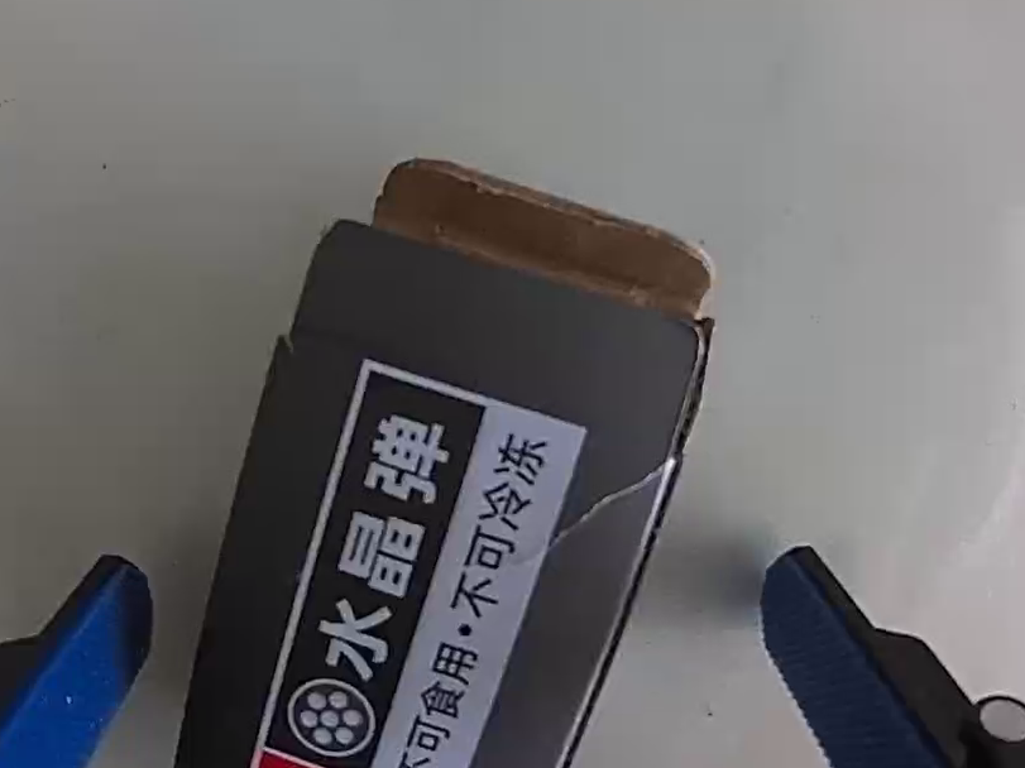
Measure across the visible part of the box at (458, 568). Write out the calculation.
True size ≈ 5.1 cm
Edge pixels: (235, 497), (623, 621)
Size in the image = √((623 - 235)² + (621 - 497)²) = 407 px
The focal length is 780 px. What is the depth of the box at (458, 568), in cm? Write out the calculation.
Distance from the camera = focal length · true size / size in the image = 780 · 5.1 / 407 = 9.8 cm
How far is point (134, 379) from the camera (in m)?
0.123
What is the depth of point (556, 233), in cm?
9.4
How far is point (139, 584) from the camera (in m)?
0.108
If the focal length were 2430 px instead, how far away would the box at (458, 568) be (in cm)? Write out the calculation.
Distance from the camera = focal length · true size / size in the image = 2430 · 5.1 / 407 = 30.4 cm
